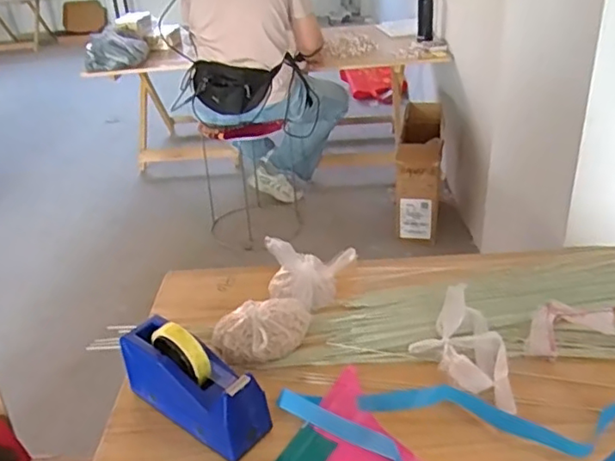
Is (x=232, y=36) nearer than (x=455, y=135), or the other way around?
(x=232, y=36)

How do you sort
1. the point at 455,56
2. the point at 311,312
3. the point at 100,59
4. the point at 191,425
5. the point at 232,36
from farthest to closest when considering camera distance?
1. the point at 100,59
2. the point at 455,56
3. the point at 232,36
4. the point at 311,312
5. the point at 191,425

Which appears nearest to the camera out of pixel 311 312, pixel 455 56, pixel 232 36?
pixel 311 312

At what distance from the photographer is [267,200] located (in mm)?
2417

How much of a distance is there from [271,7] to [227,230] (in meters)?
0.835

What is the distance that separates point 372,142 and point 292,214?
752 millimetres

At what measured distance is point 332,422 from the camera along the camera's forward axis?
2.397 feet

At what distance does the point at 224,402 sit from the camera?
65.8cm

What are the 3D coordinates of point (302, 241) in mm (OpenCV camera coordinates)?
(-21, 43, 2355)

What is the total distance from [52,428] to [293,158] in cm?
130.0

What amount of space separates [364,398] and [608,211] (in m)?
0.553

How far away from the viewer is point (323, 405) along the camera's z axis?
75.8 cm

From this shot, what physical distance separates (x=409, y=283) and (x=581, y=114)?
36.9 cm

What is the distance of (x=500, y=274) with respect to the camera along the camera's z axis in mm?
967

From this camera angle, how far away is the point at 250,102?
1904mm

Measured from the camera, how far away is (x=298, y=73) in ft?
6.551

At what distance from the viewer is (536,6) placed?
3.462 feet

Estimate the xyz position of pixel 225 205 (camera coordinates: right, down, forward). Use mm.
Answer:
(-317, -98, 2280)

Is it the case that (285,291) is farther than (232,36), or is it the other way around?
(232,36)

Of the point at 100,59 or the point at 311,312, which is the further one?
the point at 100,59

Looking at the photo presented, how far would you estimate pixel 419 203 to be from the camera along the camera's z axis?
202.5 centimetres

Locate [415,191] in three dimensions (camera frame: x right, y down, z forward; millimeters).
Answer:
(368, -133, 2031)

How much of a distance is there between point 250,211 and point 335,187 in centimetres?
49.9
